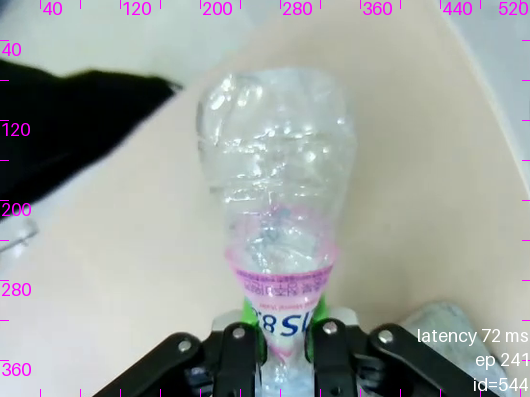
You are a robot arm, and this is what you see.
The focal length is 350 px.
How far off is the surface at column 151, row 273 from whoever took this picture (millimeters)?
roughly 309mm
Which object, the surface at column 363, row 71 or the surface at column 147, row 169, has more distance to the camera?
the surface at column 147, row 169
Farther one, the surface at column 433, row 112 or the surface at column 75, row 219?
the surface at column 75, row 219
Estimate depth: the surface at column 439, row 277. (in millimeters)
roughly 276mm
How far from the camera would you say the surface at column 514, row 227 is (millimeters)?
roughly 256mm
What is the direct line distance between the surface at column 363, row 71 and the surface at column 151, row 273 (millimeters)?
roughly 249mm
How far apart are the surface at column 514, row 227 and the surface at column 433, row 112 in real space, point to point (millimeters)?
roughly 130mm
